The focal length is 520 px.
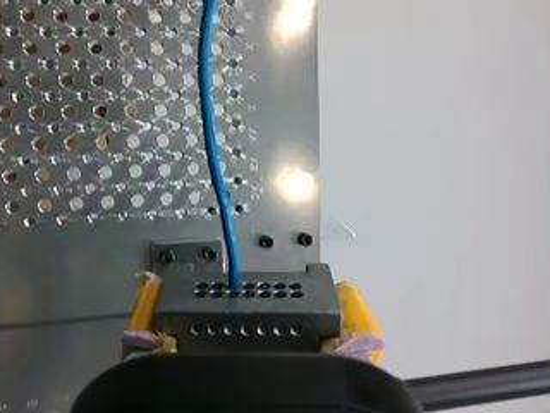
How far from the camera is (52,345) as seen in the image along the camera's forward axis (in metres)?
0.343

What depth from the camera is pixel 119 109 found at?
341 millimetres

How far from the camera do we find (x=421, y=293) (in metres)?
0.456

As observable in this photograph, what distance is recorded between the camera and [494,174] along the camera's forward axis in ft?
2.084

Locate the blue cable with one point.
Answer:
(212, 129)

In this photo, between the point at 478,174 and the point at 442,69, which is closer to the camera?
the point at 478,174

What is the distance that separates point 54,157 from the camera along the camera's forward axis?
0.334m

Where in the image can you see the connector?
(246, 305)

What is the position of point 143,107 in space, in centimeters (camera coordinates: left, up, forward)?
(8.8, 6.6, 34.4)

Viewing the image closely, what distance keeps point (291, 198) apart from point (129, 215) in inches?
4.53

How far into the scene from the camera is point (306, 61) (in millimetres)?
370

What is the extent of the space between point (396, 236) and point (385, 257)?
0.024 meters

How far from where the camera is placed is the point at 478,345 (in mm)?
475

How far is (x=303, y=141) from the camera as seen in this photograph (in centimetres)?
37.5

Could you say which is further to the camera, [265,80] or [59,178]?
[265,80]

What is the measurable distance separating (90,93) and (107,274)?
0.398 ft

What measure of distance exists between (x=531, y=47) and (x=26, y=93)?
3.447 feet

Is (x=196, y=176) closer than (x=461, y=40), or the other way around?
(x=196, y=176)

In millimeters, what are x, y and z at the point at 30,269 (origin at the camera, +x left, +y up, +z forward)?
(163, -42, 335)
